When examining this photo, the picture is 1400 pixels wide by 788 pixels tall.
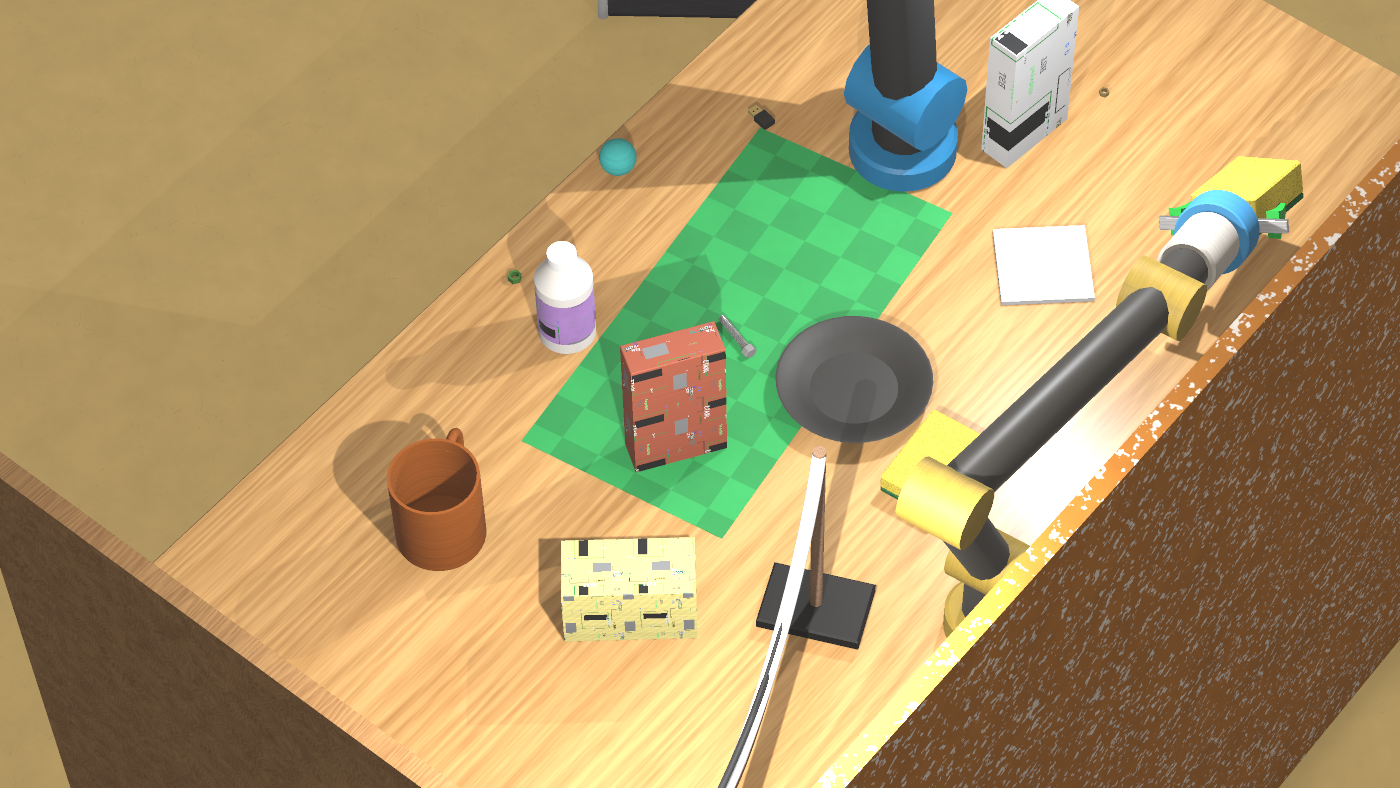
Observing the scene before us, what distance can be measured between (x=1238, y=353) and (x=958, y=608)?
50.0cm

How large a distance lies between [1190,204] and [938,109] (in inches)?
12.44

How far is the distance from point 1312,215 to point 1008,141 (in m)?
0.33

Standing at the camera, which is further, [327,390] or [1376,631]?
[327,390]

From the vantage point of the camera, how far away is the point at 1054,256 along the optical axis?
11.991 ft

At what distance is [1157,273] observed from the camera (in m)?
3.31

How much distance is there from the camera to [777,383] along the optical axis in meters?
3.55

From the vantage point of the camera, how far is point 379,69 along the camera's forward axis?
4.72m

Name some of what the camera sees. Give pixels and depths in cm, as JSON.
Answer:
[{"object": "box", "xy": [628, 589], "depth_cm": 333.1}]

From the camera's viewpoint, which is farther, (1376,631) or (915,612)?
(1376,631)

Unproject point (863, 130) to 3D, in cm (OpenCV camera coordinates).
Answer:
(17.3, -27.8, 372.0)

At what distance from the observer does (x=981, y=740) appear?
9.743 feet

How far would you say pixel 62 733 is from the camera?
3475mm

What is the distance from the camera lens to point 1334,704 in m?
4.06

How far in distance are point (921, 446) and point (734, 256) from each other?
12.62 inches

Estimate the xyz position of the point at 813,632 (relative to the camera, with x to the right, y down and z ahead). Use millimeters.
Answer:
(109, 229, 3379)

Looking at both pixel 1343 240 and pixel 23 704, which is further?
pixel 23 704

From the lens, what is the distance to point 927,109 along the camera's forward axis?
361.6 centimetres
